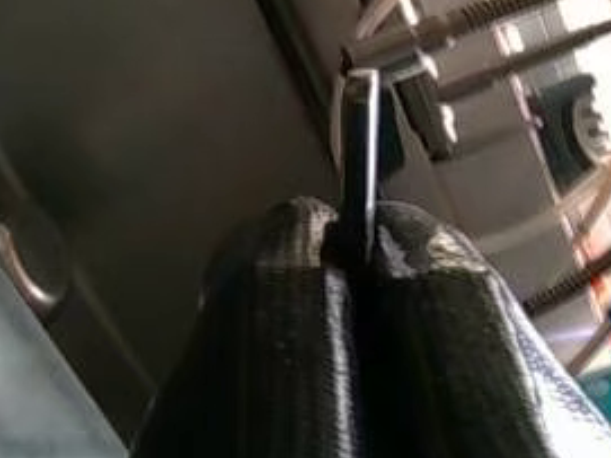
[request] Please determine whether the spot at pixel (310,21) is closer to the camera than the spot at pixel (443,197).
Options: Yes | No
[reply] Yes
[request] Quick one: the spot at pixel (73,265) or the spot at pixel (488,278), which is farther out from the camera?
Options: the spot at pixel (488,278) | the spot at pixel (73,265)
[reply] the spot at pixel (73,265)
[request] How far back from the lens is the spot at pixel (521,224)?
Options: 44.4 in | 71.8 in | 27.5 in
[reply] 27.5 in
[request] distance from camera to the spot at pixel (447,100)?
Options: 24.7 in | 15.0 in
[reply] 24.7 in
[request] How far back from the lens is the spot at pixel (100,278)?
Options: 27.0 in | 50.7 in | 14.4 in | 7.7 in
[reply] 27.0 in
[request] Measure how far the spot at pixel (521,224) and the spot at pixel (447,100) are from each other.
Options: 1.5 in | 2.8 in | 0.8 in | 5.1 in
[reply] 5.1 in
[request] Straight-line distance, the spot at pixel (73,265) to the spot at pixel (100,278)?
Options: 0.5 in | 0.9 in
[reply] 0.9 in
